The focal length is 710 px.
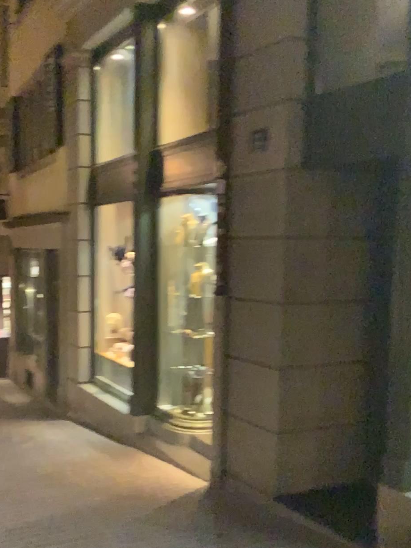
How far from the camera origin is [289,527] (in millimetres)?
4695

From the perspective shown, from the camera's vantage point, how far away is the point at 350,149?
475cm

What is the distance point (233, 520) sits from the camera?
15.9ft

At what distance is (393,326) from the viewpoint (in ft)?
13.7

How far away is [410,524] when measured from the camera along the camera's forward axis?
404 centimetres

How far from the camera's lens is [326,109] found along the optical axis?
4983mm

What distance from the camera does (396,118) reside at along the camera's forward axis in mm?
4348
